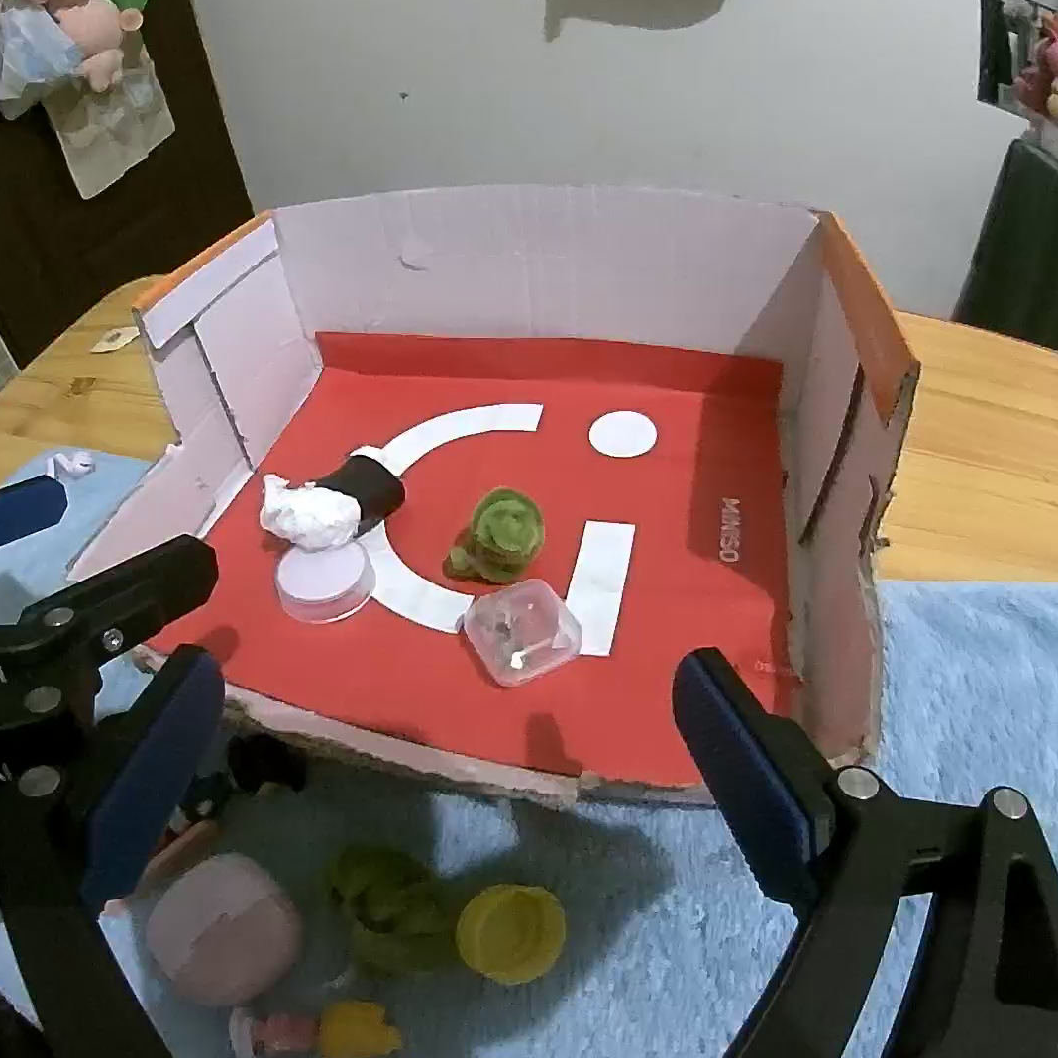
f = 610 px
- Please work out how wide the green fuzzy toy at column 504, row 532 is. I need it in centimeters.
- ~2.9 centimeters.
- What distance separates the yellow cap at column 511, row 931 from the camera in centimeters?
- ~13.4 centimeters.
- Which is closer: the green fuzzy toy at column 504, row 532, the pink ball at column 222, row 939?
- The pink ball.
